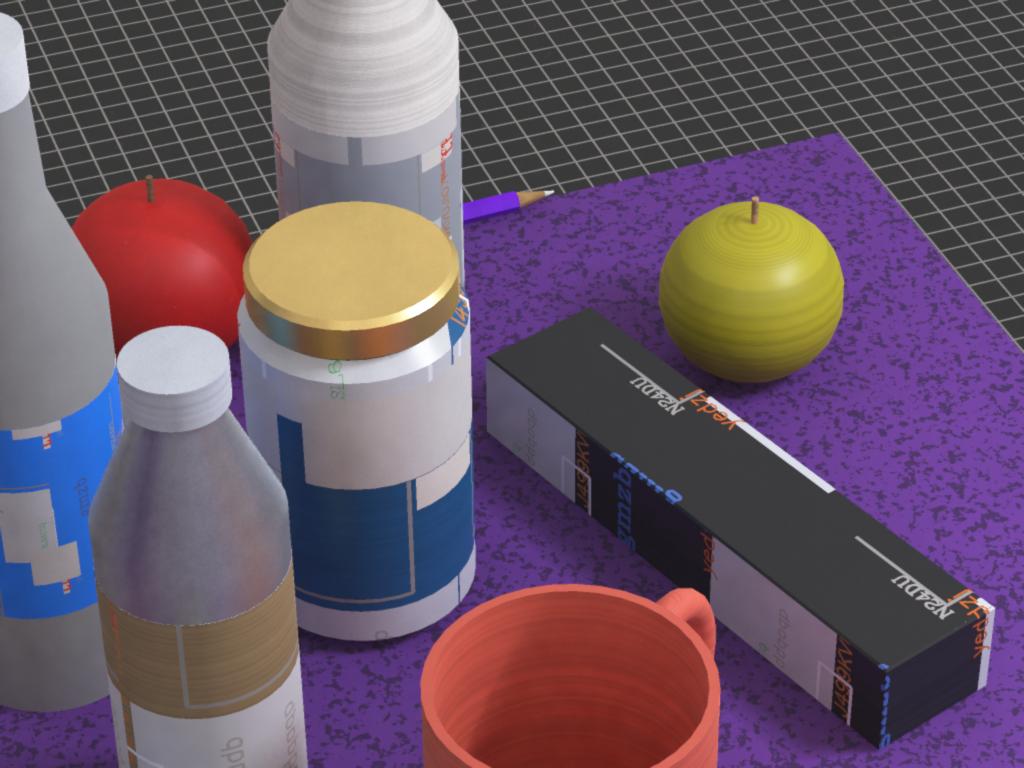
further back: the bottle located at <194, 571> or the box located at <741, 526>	box
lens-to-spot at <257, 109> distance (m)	2.459
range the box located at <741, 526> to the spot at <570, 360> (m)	0.103
